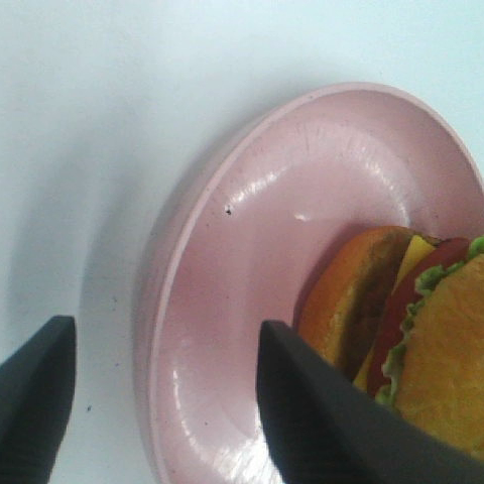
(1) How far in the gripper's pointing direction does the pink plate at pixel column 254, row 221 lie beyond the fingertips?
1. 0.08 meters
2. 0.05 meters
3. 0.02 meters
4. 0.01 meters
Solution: 1
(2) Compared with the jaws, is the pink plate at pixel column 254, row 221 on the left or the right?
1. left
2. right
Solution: 2
